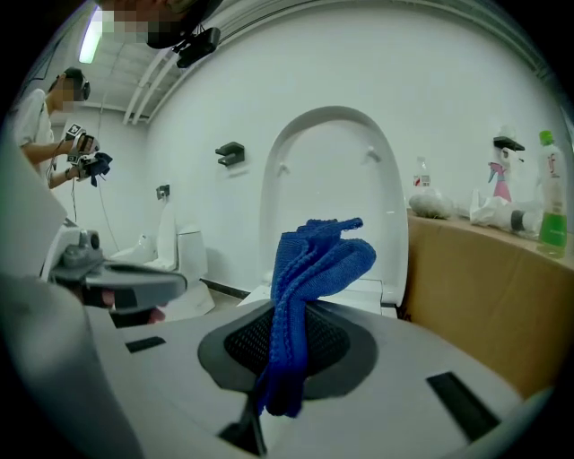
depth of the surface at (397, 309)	24 cm
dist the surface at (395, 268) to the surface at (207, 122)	154 cm
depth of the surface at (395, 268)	25 cm
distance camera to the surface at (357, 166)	32 cm
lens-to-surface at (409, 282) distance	23 cm
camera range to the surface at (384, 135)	25 cm
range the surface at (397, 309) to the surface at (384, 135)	41 cm
